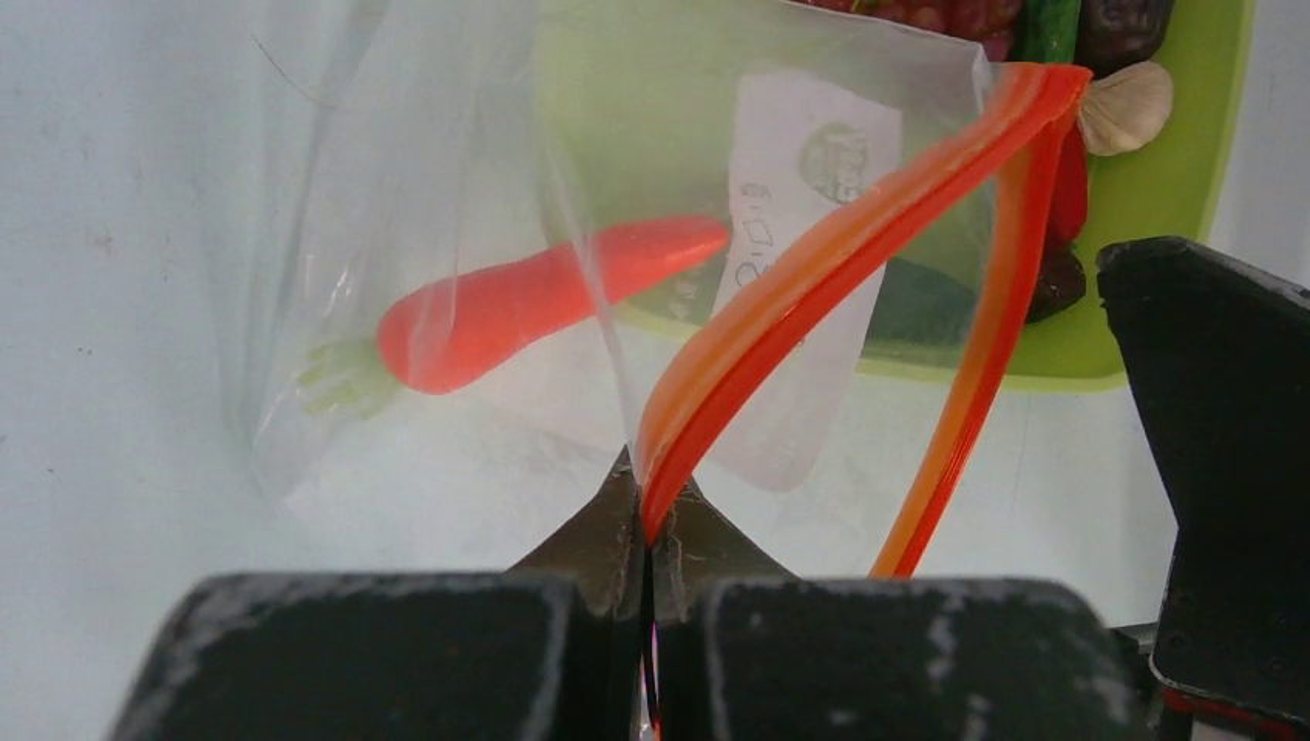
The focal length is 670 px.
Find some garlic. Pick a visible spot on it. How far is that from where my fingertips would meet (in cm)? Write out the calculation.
Where the fingertips would meet: at (652, 456), depth ≈ 14.9 cm
Garlic: at (1125, 108), depth ≈ 35.8 cm
Forward = object depth - fingertip depth = 35.8 - 14.9 = 20.9 cm
Right of the fingertips ≈ 25.5 cm
Down from the fingertips ≈ -16.2 cm
Straight-line distance = sqrt(forward^2 + right^2 + down^2) = sqrt(20.9^2 + 25.5^2 + (-16.2)^2) = 36.7 cm
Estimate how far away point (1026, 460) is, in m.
0.439
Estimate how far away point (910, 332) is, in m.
0.351
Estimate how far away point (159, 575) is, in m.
0.296
